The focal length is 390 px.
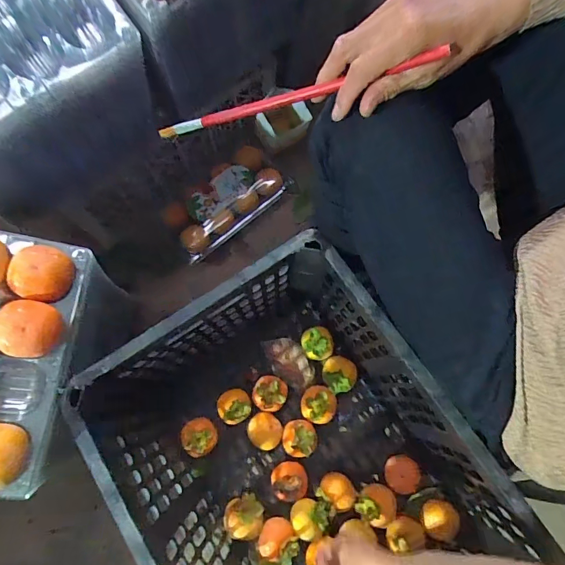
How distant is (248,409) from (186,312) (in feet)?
0.882

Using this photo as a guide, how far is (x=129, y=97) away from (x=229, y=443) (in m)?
0.553

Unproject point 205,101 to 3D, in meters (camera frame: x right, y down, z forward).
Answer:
(-0.122, -0.287, 0.620)

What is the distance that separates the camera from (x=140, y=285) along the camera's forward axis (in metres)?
0.700

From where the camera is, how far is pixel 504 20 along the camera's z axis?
30.2cm

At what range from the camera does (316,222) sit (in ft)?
2.627

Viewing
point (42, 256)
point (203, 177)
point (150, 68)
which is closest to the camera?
point (42, 256)

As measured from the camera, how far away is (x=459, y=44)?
11.81 inches

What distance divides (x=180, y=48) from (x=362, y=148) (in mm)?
294

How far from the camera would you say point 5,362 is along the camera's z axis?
0.399 metres

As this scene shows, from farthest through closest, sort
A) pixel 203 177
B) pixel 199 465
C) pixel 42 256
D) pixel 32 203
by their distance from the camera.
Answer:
1. pixel 203 177
2. pixel 199 465
3. pixel 32 203
4. pixel 42 256

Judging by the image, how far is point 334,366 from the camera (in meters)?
0.649

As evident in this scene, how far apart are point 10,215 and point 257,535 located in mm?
581

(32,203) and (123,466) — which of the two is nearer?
(123,466)

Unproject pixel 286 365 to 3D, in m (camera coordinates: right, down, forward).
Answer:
(0.007, 0.145, 0.685)

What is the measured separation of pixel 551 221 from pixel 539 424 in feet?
0.658

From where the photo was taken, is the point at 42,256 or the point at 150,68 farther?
the point at 150,68

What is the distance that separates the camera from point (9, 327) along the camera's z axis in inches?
14.99

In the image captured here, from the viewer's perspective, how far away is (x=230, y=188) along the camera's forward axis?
0.736m

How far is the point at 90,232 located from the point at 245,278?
0.379 meters

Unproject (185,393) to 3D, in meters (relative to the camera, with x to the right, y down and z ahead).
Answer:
(-0.158, 0.180, 0.639)

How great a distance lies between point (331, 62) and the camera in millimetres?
319

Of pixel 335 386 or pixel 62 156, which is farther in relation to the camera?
pixel 335 386
